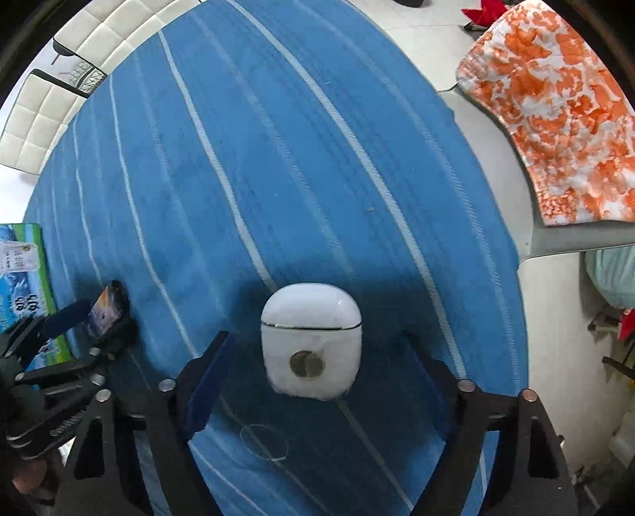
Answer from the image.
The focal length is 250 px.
### vertically in the picture, does the blue striped cloth located at x=278, y=159 go down or up to reach the white earbud case located at x=312, y=341?
Down

### Is the white earbud case located at x=312, y=341 narrow enough to grasp if the fingers open to 5 cm? Write 1 for yes and 0 for no.
1

